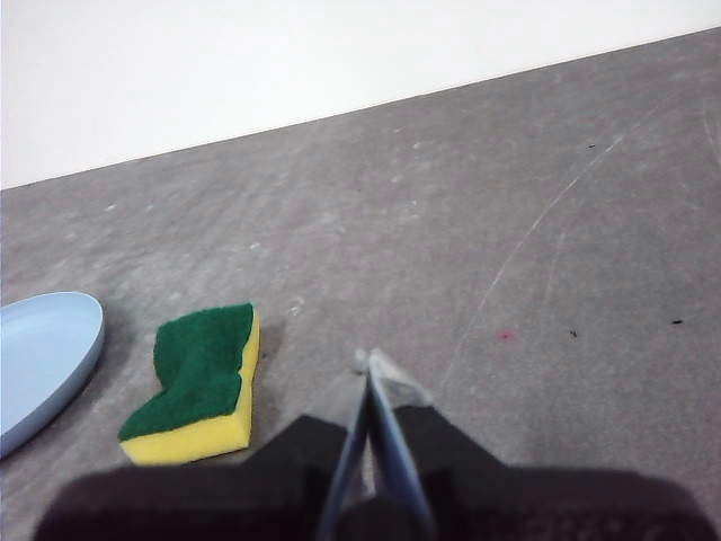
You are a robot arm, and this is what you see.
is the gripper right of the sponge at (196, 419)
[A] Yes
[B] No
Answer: A
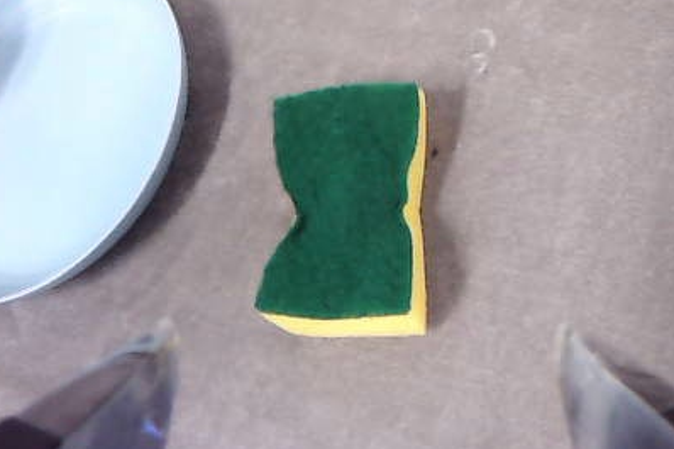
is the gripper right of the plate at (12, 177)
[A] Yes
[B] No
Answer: A
